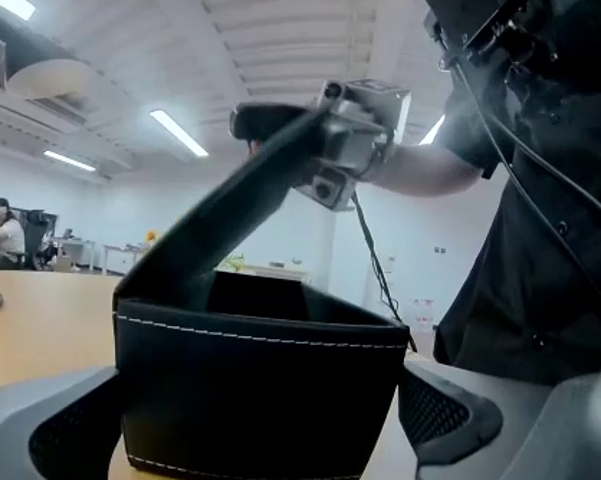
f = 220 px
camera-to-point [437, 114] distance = 2.61 m
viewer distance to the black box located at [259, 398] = 0.07 m
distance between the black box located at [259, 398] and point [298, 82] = 3.09 m
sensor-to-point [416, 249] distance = 3.62 m
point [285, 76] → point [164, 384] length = 3.04 m
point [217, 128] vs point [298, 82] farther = point [217, 128]
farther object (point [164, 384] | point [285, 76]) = point [285, 76]
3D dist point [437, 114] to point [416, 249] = 2.12 m
